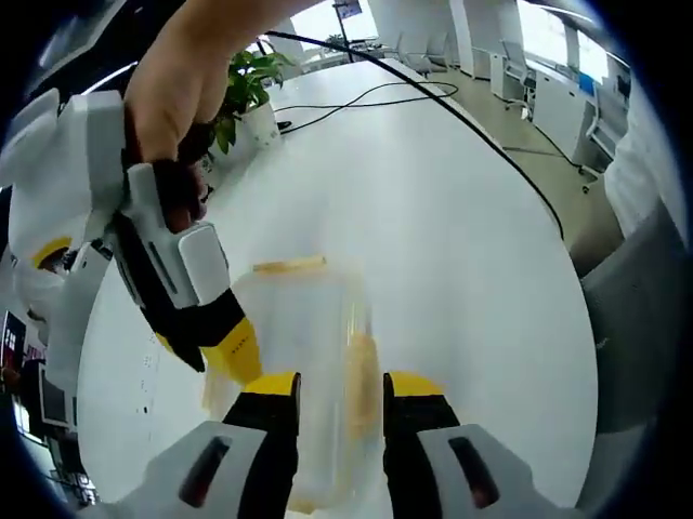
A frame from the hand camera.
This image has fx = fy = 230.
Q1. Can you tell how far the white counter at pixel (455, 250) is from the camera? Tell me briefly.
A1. The depth is 0.221 m.

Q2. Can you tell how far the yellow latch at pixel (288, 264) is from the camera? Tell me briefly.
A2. The depth is 0.268 m.

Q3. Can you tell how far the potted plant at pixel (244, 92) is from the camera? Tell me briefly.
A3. The depth is 0.340 m.

